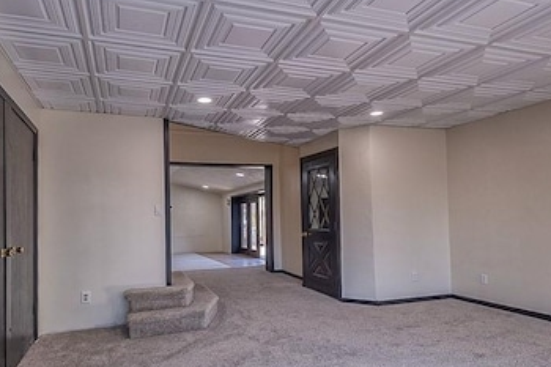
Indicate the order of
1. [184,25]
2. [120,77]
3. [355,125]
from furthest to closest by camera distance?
[355,125], [120,77], [184,25]

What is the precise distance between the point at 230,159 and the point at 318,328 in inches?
178

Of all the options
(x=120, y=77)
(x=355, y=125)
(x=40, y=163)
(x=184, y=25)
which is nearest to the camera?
(x=184, y=25)

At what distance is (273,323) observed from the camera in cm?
432

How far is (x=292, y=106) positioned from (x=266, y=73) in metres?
1.03

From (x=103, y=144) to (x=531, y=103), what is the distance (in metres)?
4.70

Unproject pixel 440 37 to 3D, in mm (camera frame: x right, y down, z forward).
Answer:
(1115, -980, 2876)

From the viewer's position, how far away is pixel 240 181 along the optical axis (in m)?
11.8

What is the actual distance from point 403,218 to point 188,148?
167 inches

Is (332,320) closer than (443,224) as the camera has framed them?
Yes

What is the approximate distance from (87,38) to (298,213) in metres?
5.33

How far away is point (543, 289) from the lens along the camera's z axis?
4.39 m

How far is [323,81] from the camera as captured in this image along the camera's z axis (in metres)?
3.70

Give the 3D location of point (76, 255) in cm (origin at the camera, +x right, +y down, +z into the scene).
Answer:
(-212, 78, 424)

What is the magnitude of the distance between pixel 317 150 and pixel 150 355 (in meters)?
4.02

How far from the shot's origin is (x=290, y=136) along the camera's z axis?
6.19 meters

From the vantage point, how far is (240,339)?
376 cm

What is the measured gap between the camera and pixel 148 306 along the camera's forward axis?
4179 millimetres

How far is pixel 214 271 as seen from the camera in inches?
351

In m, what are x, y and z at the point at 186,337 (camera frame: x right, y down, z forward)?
(-0.86, 1.50, 3.81)

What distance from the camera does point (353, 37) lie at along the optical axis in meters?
2.84

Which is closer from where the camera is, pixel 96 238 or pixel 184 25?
pixel 184 25
